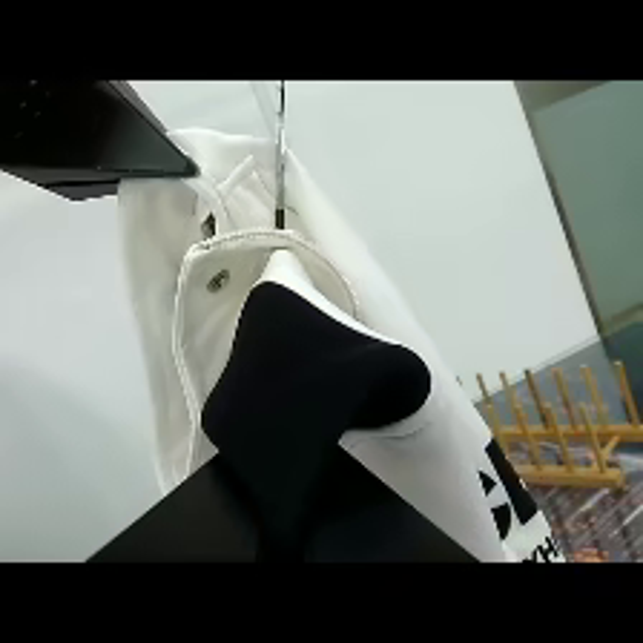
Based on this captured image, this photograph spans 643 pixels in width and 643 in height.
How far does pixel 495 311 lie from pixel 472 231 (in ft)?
0.507

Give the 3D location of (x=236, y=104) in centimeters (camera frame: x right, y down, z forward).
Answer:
(-6.5, -38.7, 101.0)

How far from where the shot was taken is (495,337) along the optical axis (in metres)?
1.219

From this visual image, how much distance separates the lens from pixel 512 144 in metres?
1.199

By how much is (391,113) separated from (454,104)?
126mm

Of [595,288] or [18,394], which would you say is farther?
[595,288]

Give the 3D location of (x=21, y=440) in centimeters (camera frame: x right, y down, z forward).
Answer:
(-37.0, 12.0, 94.7)

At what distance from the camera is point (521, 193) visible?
1.213 m

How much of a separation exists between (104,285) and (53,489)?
1.014ft

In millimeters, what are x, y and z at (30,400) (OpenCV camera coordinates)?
(-358, 63, 947)

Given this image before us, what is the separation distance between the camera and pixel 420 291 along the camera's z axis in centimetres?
116.1

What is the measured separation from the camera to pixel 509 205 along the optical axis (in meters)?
1.206

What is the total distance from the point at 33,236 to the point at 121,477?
1.233 ft

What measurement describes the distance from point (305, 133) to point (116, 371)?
1.601 ft

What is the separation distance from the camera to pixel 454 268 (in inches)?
46.38

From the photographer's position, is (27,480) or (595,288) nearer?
(27,480)

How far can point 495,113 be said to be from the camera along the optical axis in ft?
3.876

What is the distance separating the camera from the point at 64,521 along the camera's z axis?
975mm

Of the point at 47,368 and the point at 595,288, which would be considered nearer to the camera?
the point at 47,368

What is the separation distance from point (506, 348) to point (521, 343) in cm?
3.3

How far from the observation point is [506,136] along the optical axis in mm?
1194
